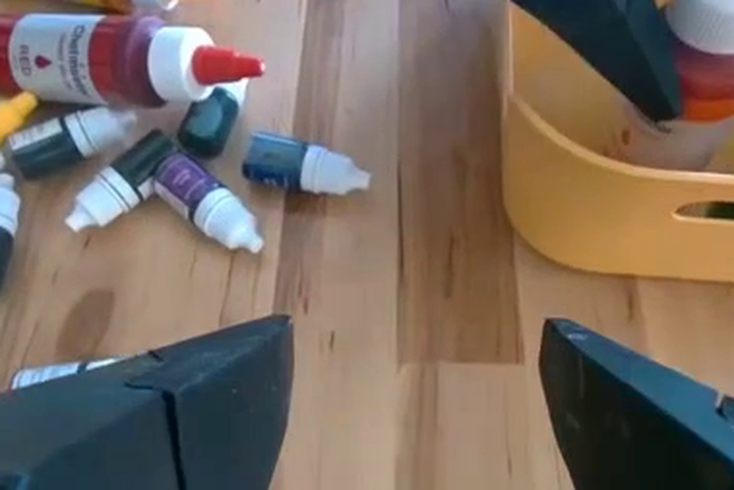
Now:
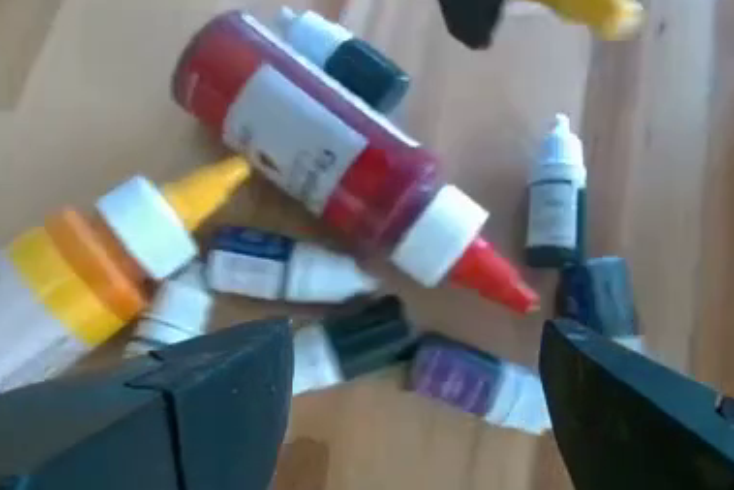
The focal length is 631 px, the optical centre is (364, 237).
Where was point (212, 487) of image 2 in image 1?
on the gripper
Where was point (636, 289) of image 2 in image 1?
[350, 145]
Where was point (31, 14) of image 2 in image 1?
out of view
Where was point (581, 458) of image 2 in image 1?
on the gripper
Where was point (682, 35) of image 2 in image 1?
out of view
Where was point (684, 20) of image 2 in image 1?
out of view
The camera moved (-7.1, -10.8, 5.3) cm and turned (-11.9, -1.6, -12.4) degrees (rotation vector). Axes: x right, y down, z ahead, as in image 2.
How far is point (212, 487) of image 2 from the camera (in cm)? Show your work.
In image 1: it moves with the camera, so can't triangulate
Depth ≈ 6.7 cm
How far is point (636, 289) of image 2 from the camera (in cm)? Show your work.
In image 1: (350, 145)
Lens distortion: small
With the camera's turn undone = (350, 145) rotated by (11.9, 1.6, 12.4) degrees = (403, 7)
Parallax in y = 7 - 289 = -282 px
Pixels from centre = 7 - 237 = -230 px
Depth = (focal length · move down - pixels from centre · move ahead) / parallax = (631 · (-10.8) - (-230) · 5.3) / (-282) = (-6814.8 - (-1219)) / (-282) = -5595.8 / (-282) = 19.8 cm
